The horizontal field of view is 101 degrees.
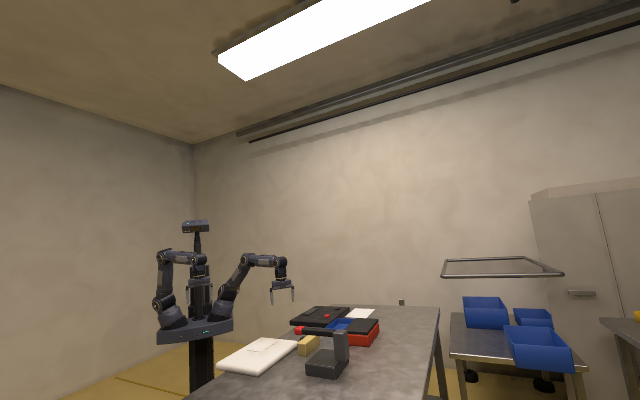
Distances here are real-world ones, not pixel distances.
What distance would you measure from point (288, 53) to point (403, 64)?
1341 millimetres

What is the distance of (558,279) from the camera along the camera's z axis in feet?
6.105

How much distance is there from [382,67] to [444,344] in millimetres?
2994

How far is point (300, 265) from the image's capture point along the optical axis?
11.438ft

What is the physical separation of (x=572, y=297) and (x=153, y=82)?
4155 mm

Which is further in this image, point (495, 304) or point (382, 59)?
point (382, 59)

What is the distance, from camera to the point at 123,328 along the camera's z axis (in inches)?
130.73

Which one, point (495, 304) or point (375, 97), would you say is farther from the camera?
point (375, 97)

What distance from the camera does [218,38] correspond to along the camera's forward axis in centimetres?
234.9

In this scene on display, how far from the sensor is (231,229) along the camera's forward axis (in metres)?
4.083

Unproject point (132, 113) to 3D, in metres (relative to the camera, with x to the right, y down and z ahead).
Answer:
(-2.437, -1.124, 3.459)

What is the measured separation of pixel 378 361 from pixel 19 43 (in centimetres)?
356.8

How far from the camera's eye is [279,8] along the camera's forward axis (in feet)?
6.899

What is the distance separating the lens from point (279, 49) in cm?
234.0

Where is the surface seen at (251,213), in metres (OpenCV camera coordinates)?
(-1.013, 0.200, 3.934)

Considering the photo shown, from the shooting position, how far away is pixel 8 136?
2.673 metres

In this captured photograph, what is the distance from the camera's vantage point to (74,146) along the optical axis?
3.143 m

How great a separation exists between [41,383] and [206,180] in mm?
2924

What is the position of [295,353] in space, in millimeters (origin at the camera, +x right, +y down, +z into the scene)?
(-123, 773, 1340)

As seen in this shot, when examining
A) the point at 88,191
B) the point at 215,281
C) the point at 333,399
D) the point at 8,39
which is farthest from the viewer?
the point at 215,281

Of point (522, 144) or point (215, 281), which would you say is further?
point (215, 281)

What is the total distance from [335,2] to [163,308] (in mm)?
2416

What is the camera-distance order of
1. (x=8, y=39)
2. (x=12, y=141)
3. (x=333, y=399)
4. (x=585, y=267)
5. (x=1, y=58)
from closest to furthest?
(x=333, y=399)
(x=585, y=267)
(x=8, y=39)
(x=1, y=58)
(x=12, y=141)
